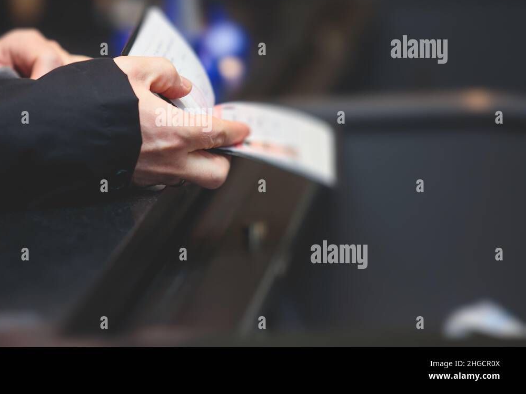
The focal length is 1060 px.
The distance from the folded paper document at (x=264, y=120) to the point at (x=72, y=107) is 16.4 centimetres.
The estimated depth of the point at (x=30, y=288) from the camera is 61.7 centimetres.
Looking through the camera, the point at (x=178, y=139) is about 69.7 centimetres away.
